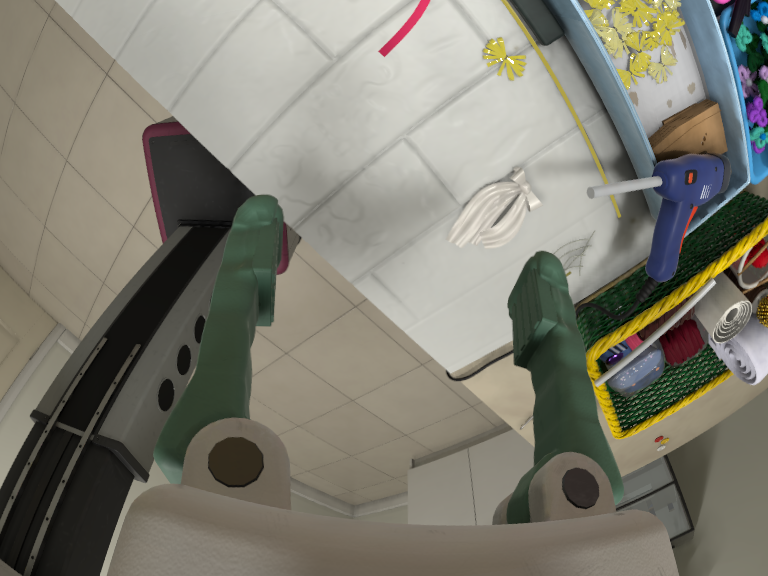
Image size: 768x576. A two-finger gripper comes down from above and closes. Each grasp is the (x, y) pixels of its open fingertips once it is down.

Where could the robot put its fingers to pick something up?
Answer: [[468, 186], [522, 232]]

